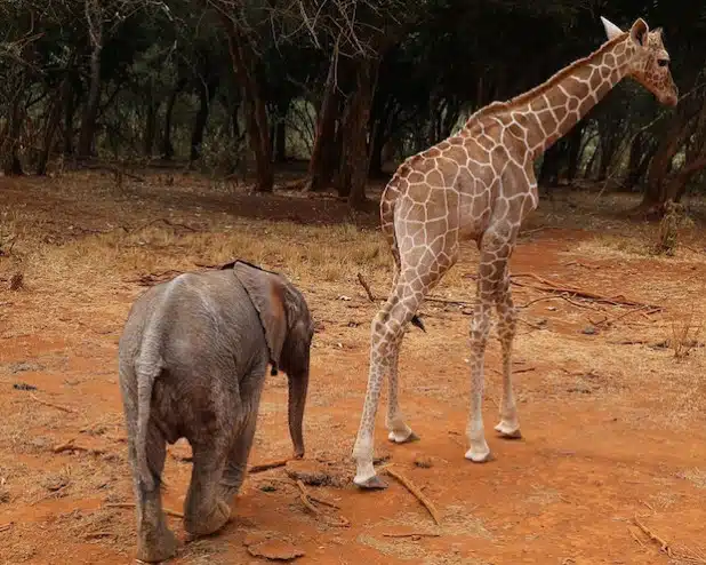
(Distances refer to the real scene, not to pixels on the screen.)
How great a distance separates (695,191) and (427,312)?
1815 cm

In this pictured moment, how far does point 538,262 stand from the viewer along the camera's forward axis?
11.8 meters

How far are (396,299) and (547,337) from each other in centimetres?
369

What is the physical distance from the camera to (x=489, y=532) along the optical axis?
3932 mm

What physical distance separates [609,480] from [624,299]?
207 inches

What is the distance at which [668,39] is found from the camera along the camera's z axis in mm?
16625

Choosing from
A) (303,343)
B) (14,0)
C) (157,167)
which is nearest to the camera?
(303,343)

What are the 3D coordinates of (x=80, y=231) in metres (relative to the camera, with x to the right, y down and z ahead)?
(-3.86, -0.72, 11.53)

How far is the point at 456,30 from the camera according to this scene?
17.8 metres

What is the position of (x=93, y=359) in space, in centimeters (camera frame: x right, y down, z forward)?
(-204, 60, 638)

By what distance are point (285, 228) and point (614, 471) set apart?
30.1ft

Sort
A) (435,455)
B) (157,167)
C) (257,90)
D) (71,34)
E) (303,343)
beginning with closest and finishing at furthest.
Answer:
(303,343) → (435,455) → (257,90) → (71,34) → (157,167)

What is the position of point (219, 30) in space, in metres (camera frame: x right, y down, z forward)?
(-3.09, -5.86, 18.94)

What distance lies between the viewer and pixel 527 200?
16.2ft

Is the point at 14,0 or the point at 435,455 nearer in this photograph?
the point at 435,455

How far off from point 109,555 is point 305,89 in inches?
743

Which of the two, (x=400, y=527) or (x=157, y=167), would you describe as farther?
(x=157, y=167)

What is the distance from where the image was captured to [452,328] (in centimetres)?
802

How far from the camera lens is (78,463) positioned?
4.43m

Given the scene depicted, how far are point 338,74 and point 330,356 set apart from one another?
12.0m

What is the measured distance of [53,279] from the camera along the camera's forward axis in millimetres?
8719

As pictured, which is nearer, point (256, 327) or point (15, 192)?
point (256, 327)

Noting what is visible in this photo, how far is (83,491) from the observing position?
4113mm
